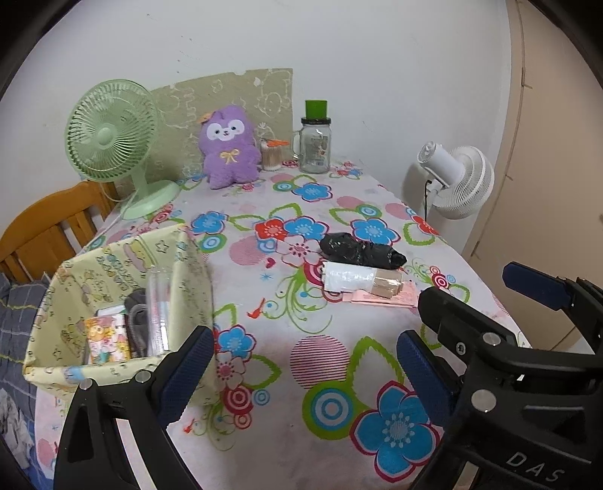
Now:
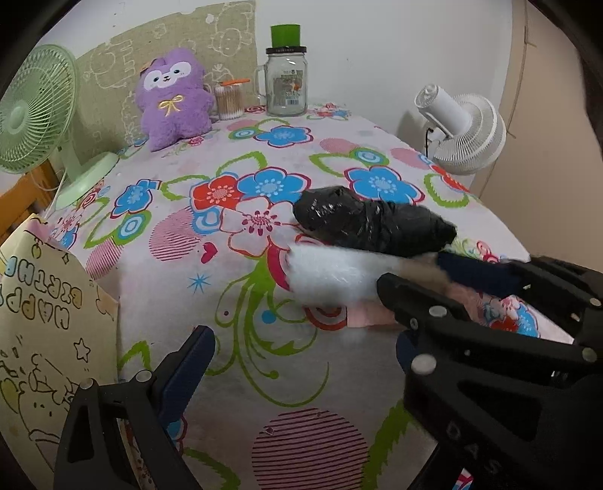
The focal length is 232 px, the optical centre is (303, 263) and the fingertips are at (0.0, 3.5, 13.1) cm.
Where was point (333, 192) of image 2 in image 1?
[341, 236]
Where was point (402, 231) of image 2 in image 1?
[374, 258]
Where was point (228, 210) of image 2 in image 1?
[280, 241]
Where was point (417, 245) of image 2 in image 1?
[382, 265]
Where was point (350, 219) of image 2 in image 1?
[348, 250]
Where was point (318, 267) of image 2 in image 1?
[332, 272]
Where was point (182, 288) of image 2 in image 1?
[255, 279]
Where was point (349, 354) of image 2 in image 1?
[343, 312]
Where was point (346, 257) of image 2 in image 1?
[347, 268]
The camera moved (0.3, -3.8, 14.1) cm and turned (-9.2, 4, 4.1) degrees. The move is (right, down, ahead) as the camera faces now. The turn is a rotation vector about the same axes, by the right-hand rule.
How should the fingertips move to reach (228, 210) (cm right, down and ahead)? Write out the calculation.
In image 1: (280, 241)
Lens distortion: too large to triangulate
Depth by eye ≈ 19.2 cm
Right of the camera ≈ -6.5 cm
Down from the camera ≈ -4.6 cm
From the fingertips = (right, down, depth) − fingertips = (-6.5, -4.6, 19.2) − (0.0, 3.5, 13.1) = (-6.5, -8.1, 6.1) cm
If I closed now, would that point be between the fingertips? no
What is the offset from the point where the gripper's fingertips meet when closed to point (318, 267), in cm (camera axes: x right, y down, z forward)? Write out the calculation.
In image 1: (332, 272)
Lens distortion: small
With the camera's turn undone = (332, 272) rotated by (9.2, -4, -4.1) degrees = (315, 233)
Shift in y = 233 − 267 = -34 px
Pixels from centre = 233 − 263 = -30 px
Depth = (focal length × move down − pixels from centre × move ahead) / shift = (232 × (-3.8) − (-30) × 14.1) / (-34) = (-881.6 − (-423)) / (-34) = -458.6 / (-34) = 13.5 cm
Right of the camera = (x − centre x) × depth / focal length = (318 − 303) × 13.5 / 232 = 0.9 cm
Down from the camera = (y − centre y) × depth / focal length = (267 − 263) × 13.5 / 232 = 0.2 cm
From the fingertips = (right, down, depth) − fingertips = (0.9, 0.2, 13.5) − (0.0, 3.5, 13.1) = (0.9, -3.3, 0.4) cm
If I closed now, would that point be between the fingertips? no
